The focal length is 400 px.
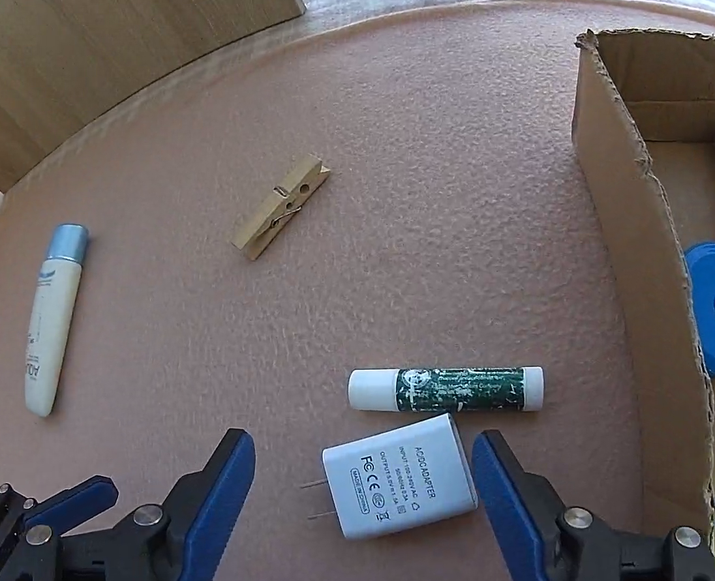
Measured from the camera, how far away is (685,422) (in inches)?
2.82

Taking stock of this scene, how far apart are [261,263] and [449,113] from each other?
12.2 cm

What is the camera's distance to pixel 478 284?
156mm

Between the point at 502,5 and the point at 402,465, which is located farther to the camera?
the point at 502,5

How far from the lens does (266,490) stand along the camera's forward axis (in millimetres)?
156

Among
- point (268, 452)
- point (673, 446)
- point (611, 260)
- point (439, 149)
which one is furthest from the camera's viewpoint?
point (439, 149)

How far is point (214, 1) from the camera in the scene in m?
0.26

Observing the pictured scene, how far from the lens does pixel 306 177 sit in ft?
0.62

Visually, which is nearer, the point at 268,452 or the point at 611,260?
the point at 611,260

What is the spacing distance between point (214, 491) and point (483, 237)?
0.447 ft

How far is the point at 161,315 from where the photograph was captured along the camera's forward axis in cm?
21.0

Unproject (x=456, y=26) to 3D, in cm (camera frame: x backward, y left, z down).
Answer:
(-21.2, -6.2, -17.1)

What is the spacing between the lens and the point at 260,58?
0.27 metres

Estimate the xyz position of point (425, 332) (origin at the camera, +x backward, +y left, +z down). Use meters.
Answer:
(-0.157, -0.027, 0.017)

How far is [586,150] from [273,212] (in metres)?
0.14

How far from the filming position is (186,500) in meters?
0.07

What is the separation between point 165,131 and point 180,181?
0.242ft

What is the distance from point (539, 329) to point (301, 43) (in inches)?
9.85

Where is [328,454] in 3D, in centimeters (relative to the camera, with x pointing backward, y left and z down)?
(-13.1, 1.0, 5.7)

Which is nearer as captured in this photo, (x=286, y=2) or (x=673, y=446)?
(x=673, y=446)

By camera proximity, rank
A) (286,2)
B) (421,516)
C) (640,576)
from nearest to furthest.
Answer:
1. (640,576)
2. (421,516)
3. (286,2)

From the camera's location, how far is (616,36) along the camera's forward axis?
10.1cm

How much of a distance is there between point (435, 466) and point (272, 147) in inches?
7.47
